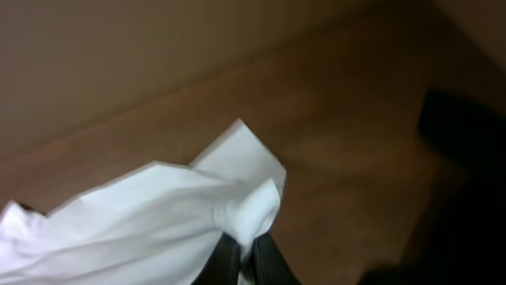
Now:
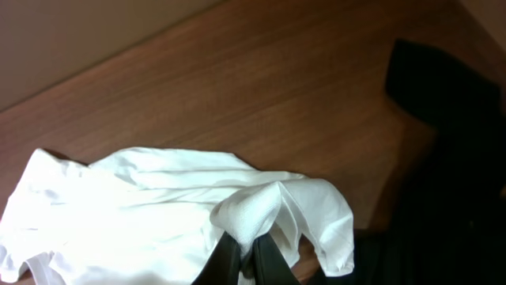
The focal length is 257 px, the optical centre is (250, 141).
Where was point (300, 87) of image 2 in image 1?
[334, 124]
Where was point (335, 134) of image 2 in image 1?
[366, 171]
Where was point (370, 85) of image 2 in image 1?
[402, 127]
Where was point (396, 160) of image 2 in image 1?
[427, 201]
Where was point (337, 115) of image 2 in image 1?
[368, 152]
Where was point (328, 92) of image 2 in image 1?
[361, 130]
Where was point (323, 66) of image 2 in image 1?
[357, 106]
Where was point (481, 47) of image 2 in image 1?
out of view
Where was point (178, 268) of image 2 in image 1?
hidden
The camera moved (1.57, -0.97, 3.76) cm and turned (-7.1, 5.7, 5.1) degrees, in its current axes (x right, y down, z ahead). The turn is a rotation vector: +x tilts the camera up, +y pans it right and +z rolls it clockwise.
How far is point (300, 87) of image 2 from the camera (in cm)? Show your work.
In image 1: (334, 124)
Lens distortion: small
Corrected for the turn = (334, 124) rotated by (7.1, -5.7, -5.1) degrees = (304, 86)
Shift in x = 304 - 300 = 4 px, too small to triangulate
Depth ~ 44.1 cm
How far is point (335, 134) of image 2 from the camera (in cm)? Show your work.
In image 1: (366, 171)
Lens distortion: small
Corrected for the turn = (366, 171) rotated by (7.1, -5.7, -5.1) degrees = (337, 130)
Shift in y = 130 - 134 = -4 px, too small to triangulate
Depth ~ 41.1 cm
